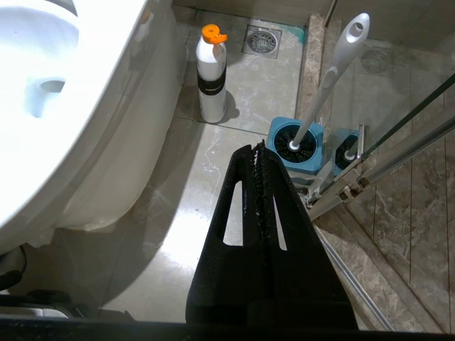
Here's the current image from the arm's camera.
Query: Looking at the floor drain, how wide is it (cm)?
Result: 9.7 centimeters
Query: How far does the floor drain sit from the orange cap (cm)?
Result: 38.1 centimeters
